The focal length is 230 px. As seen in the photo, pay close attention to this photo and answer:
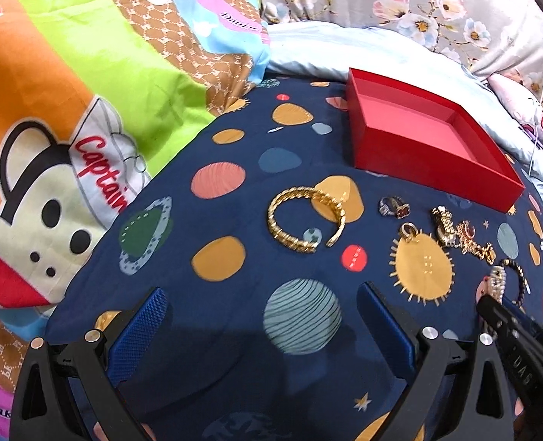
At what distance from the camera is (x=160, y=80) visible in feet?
0.647

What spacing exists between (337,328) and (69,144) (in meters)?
0.237

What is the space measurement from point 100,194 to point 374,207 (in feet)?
0.789

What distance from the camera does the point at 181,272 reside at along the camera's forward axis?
0.478ft

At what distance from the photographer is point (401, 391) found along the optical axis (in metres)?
0.098

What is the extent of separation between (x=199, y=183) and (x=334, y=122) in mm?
191

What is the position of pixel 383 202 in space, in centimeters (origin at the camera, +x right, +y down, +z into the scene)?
(10.0, -1.5, 19.1)

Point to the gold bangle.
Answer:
(306, 219)

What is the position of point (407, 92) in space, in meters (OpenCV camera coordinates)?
(0.249, -0.227, 0.320)

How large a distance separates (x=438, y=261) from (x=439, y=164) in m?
0.096

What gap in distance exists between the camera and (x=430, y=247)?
0.541 feet

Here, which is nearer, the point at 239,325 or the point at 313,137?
the point at 239,325

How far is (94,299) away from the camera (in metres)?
0.125

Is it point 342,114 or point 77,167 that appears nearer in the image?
point 77,167

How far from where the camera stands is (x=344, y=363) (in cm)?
11.4

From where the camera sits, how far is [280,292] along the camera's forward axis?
14.1 centimetres

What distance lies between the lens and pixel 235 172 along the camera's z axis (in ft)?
0.687

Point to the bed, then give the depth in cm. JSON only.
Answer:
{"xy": [221, 183], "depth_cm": 20.0}

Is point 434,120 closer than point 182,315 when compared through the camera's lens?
No

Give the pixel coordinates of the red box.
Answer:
(422, 141)
